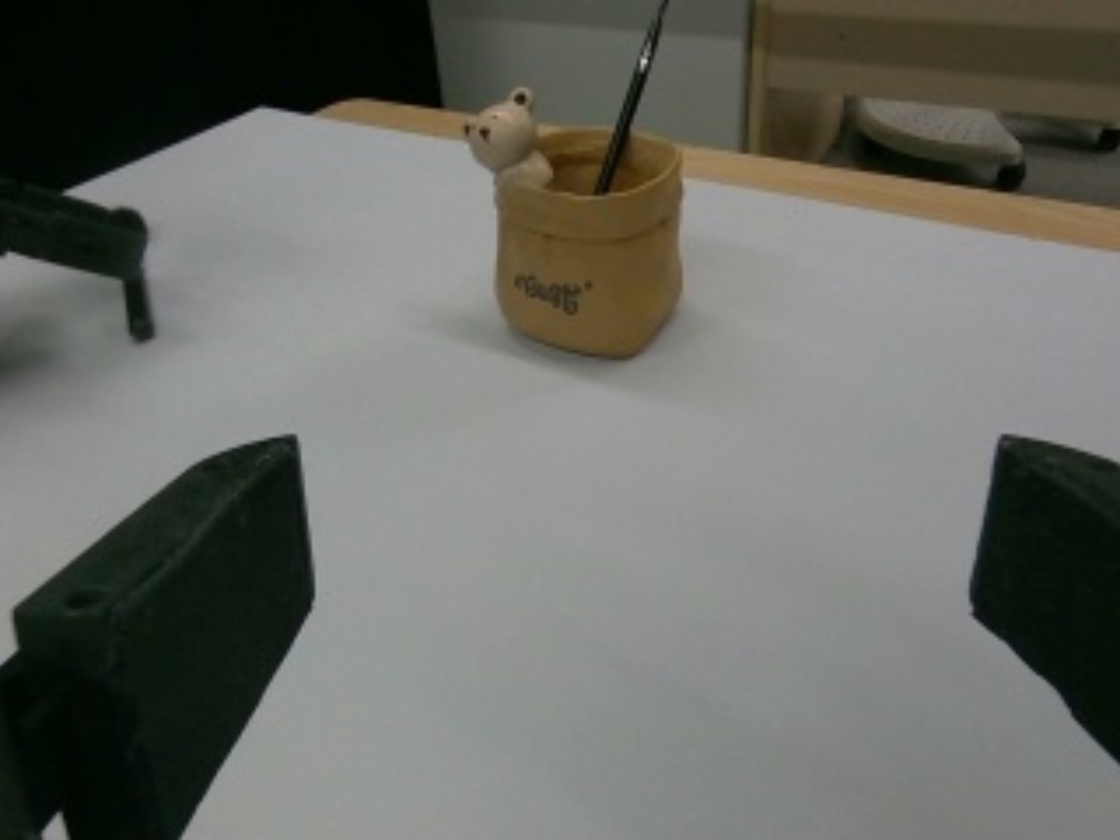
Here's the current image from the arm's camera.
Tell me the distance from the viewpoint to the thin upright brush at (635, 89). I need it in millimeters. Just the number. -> 323
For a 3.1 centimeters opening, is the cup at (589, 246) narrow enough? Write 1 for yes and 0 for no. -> 0
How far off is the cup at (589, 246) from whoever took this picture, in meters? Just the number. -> 0.297
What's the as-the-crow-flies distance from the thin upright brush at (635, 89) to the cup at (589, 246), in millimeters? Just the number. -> 80
